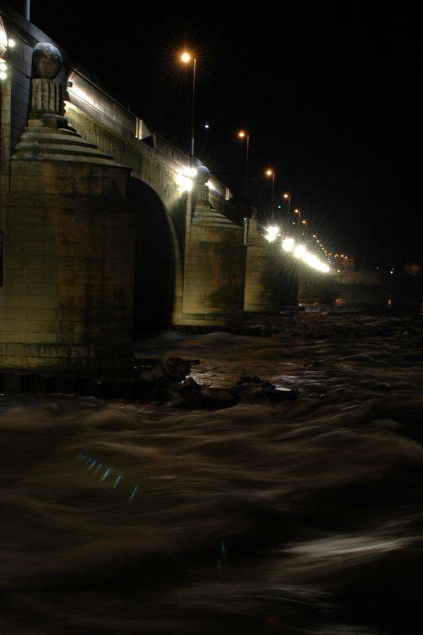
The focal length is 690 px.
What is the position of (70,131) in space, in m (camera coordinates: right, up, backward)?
(-2.85, 3.75, -14.11)

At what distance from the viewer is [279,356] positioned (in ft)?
70.3

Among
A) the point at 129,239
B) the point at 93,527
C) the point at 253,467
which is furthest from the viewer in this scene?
the point at 129,239

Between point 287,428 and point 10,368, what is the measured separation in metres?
5.62

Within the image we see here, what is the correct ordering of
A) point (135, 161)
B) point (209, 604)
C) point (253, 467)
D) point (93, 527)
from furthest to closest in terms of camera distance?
point (135, 161)
point (253, 467)
point (93, 527)
point (209, 604)

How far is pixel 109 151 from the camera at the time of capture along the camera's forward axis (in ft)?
64.7

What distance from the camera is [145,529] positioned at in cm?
561

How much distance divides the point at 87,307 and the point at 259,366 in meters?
6.91

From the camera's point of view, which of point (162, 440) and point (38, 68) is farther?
point (38, 68)

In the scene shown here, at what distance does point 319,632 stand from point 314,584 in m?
0.83

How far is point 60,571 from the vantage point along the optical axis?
4.68 meters

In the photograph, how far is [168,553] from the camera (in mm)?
5074

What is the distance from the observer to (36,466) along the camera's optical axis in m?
7.93

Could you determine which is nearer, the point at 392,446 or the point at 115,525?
the point at 115,525

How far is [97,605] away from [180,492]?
287 cm

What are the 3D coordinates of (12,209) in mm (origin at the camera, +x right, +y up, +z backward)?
(-3769, 2033, -13132)

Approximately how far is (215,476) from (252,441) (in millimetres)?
1837

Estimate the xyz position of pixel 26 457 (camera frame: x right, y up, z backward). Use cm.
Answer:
(-229, -173, -836)

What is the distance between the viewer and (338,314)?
48.5 meters

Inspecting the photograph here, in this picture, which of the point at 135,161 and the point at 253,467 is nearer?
the point at 253,467

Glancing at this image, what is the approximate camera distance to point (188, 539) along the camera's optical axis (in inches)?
214

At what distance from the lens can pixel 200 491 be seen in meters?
6.90

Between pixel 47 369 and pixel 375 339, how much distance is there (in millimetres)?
17996
